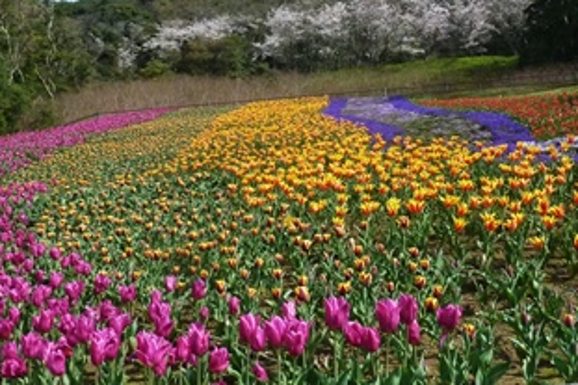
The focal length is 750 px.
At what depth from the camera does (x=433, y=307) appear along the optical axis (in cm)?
466

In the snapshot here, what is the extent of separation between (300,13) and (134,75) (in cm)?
1488

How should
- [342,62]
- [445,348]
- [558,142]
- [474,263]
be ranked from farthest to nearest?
[342,62] > [558,142] > [474,263] > [445,348]

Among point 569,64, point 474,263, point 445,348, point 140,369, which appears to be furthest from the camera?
point 569,64

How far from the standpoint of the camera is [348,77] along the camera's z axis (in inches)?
1944

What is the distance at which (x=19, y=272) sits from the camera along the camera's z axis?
301 inches

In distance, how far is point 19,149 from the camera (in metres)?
22.1

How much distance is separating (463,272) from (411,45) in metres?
57.1

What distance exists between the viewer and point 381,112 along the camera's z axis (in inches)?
888

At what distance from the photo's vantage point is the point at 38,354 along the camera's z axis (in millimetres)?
4088

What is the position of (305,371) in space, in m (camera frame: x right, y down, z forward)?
(0.09, 0.91, 3.92)

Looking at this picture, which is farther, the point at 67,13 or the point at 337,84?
the point at 67,13

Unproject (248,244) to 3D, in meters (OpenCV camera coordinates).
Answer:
(-0.39, 0.49, 7.16)

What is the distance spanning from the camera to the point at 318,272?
21.4ft

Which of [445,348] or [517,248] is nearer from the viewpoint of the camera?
[445,348]

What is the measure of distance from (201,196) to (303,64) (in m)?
51.4

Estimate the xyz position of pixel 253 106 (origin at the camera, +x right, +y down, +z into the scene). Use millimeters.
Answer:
(-1327, -3228, 28075)

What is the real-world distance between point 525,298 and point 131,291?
2.75 m

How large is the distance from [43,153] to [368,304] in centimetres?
1819

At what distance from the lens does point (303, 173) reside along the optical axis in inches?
360

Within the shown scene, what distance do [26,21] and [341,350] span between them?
160 feet

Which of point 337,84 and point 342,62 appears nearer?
point 337,84

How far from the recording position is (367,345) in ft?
11.7
